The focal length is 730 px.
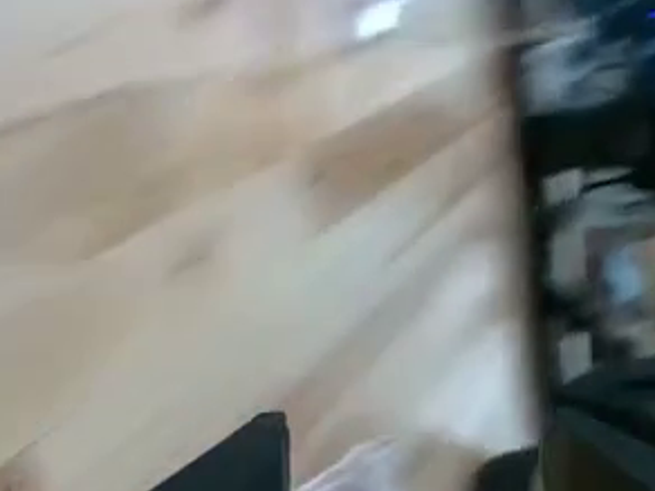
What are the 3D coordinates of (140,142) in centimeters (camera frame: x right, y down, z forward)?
(-6.6, -3.6, 26.3)

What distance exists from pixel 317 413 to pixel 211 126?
6.05 inches

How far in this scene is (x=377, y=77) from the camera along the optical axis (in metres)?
0.416

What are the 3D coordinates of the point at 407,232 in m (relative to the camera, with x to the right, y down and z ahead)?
(0.050, -0.008, 0.454)

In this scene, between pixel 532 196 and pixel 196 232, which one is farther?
pixel 532 196

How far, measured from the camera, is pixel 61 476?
231 mm

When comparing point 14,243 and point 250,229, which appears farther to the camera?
point 250,229

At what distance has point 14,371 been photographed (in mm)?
218

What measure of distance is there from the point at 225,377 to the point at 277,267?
59 millimetres

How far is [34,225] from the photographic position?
0.738 ft

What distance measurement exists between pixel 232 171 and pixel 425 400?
0.786 feet

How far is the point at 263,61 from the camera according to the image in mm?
325

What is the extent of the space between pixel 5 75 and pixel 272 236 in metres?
0.140

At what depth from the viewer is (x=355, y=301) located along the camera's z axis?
0.398m

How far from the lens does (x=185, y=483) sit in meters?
0.075

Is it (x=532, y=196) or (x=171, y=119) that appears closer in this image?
(x=171, y=119)

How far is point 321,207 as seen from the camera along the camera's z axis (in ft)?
1.206

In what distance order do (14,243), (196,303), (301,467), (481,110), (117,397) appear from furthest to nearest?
(481,110)
(301,467)
(196,303)
(117,397)
(14,243)

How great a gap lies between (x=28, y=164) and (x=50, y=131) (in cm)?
1.4

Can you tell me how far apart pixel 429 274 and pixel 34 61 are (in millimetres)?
309

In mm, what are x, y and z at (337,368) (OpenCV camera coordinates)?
(5, 66, 381)

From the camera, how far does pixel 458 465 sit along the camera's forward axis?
53.1cm

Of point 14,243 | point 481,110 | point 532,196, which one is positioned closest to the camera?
point 14,243
